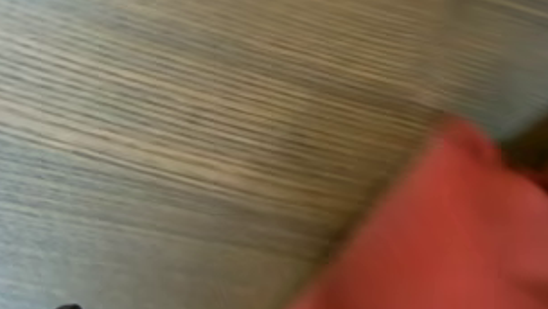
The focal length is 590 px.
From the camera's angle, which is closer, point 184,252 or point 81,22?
point 81,22

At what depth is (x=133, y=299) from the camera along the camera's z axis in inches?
9.40

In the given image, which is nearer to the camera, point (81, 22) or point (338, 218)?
point (81, 22)

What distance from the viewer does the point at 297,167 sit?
0.745 feet

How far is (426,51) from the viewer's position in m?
0.217

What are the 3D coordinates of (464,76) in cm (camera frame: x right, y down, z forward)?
(7.4, -3.0, 22.0)

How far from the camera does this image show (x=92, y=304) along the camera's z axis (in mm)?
239

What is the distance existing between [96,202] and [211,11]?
8.4cm

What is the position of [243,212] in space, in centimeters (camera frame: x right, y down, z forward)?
(-1.1, 2.3, 23.1)

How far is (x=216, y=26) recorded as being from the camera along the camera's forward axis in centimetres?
21.2

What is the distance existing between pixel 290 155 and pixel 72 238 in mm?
88

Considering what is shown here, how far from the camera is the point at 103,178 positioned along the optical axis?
0.225 m

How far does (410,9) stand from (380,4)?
0.012 metres

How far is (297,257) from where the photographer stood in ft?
0.778

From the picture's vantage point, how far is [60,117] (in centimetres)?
21.9

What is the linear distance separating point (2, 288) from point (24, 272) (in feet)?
0.035

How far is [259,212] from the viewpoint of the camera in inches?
9.11

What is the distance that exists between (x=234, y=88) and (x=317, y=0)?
0.044 m

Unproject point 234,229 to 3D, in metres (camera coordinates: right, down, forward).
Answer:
(-0.015, 0.029, 0.233)

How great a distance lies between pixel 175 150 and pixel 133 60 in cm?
3.6

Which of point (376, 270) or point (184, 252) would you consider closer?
point (376, 270)
